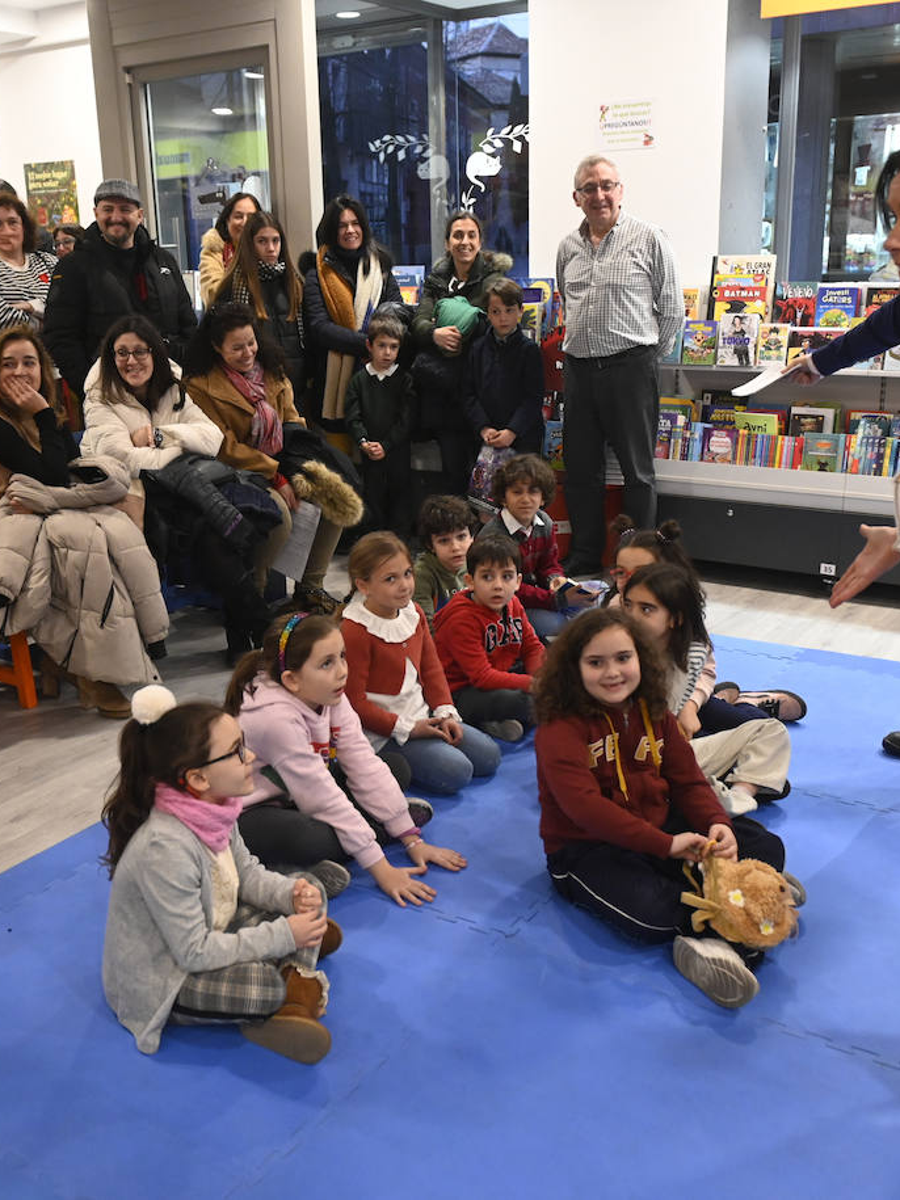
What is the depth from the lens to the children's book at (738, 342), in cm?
563.7
